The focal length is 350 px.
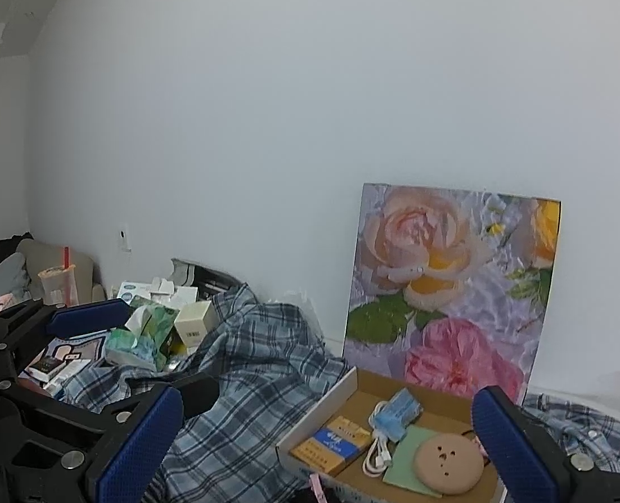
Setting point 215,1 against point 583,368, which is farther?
point 215,1

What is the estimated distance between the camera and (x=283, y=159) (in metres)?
0.627

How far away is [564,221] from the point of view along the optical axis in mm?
379

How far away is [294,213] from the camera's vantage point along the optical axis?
25.10 inches

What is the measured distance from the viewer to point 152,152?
0.868 metres

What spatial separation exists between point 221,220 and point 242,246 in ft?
0.273

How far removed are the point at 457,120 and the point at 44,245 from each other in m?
2.229

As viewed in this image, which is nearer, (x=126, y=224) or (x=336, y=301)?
(x=336, y=301)

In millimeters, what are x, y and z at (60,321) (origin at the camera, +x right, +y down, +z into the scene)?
(-153, 38, 168)

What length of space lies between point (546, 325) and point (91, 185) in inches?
58.25

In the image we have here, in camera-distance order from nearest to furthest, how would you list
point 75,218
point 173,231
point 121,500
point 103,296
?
point 121,500
point 173,231
point 103,296
point 75,218

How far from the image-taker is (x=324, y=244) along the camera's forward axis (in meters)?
0.612

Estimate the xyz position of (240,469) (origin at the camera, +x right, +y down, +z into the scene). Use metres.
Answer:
(-0.085, 0.252, 0.342)

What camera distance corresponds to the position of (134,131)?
2.995ft

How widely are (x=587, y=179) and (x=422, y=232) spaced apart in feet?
0.848

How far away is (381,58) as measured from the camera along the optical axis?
48.4 centimetres

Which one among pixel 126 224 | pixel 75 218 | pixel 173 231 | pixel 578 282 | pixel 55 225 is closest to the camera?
pixel 578 282

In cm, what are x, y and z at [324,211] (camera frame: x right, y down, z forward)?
(2.5, -6.9, 60.0)

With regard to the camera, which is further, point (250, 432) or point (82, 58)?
point (82, 58)

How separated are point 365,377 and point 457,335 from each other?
144 mm

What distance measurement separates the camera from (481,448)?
31.3 cm

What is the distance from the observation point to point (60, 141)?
1351mm

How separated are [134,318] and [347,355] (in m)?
0.356
